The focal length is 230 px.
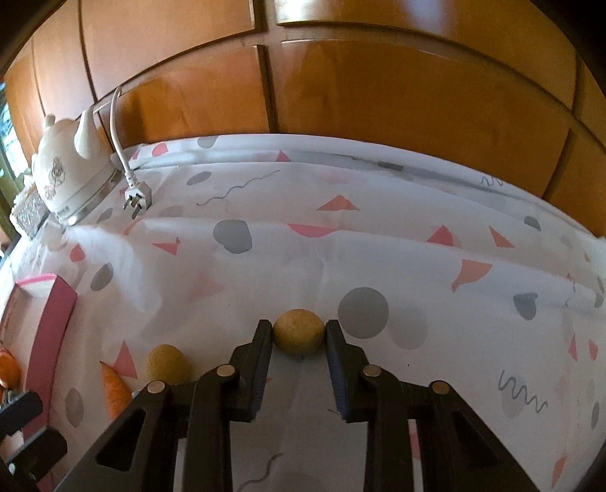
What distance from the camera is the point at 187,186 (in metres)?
0.23

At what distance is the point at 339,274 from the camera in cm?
14.3

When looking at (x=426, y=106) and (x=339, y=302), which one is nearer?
(x=339, y=302)

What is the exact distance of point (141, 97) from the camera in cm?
23.1

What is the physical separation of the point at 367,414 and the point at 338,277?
0.09 meters

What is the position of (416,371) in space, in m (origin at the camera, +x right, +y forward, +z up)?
(0.066, 0.107, -0.060)

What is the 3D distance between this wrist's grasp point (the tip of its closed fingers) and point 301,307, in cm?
1.3

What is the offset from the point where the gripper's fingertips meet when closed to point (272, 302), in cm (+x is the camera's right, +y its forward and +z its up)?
(-1.6, 1.0, 1.3)

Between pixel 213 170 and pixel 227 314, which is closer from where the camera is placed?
pixel 227 314

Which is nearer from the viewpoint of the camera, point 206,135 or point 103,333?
point 103,333

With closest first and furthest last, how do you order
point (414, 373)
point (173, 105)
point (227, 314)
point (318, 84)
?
point (414, 373)
point (227, 314)
point (318, 84)
point (173, 105)

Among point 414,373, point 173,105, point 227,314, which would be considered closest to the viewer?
point 414,373

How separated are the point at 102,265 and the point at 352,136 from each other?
29.3 cm

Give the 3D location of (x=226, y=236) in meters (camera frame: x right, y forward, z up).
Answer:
(-0.049, 0.157, 0.019)

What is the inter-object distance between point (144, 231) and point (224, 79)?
0.20 m

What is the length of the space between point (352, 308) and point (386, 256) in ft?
0.12

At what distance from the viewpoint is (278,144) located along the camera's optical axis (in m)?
0.24

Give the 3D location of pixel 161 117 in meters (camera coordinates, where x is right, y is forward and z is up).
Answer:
(-0.209, 0.260, 0.224)

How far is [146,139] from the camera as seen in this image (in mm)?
296

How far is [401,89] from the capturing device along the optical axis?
16.9 cm

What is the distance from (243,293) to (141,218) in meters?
0.14

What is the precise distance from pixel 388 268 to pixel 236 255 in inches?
4.00

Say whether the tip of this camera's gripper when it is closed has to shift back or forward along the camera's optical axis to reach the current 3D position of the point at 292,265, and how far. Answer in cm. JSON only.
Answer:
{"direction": "forward", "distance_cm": 2.1}

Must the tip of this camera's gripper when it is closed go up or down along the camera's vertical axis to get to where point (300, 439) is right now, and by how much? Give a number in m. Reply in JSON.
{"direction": "down", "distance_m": 0.051}

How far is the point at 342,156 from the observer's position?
0.762ft

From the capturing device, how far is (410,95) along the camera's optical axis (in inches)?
6.73

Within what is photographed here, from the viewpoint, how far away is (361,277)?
0.14m
